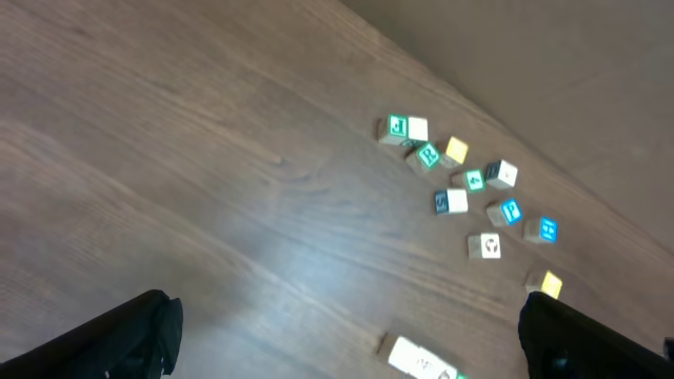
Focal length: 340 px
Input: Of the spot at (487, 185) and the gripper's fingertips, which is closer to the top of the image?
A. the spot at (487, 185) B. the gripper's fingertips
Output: A.
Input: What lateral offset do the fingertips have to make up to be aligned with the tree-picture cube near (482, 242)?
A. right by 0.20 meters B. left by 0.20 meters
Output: A.
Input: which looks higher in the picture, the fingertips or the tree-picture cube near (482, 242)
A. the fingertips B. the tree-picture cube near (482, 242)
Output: B.
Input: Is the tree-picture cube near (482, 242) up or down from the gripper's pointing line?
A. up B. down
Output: B.
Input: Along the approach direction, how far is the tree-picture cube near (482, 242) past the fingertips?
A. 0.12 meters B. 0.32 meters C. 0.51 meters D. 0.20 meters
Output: B.
